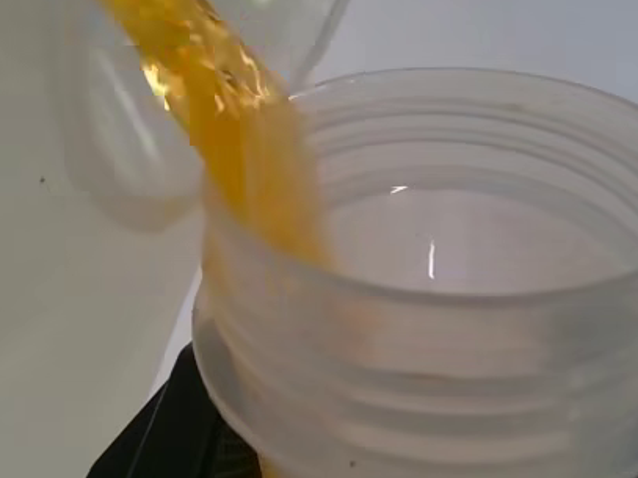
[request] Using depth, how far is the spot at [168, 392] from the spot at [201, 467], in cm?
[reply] 1.1 centimeters or so.
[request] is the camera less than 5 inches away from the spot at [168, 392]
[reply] yes
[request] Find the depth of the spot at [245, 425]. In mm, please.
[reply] Roughly 69 millimeters from the viewpoint.
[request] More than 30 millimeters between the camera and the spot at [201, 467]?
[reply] yes
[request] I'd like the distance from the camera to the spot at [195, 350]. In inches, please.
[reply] I'd say 3.0 inches.
